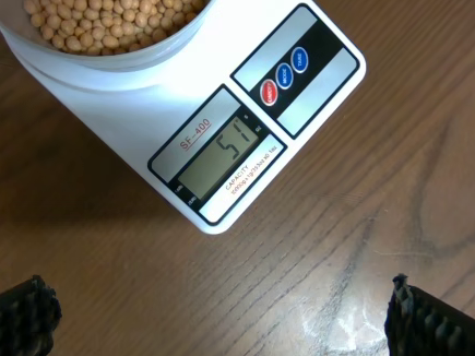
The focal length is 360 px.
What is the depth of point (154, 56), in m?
0.17
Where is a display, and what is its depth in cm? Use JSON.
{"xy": [236, 140], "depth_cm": 21.4}
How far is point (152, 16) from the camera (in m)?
0.18
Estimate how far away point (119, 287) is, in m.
0.22
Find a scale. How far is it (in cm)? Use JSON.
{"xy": [206, 118], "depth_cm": 21.2}
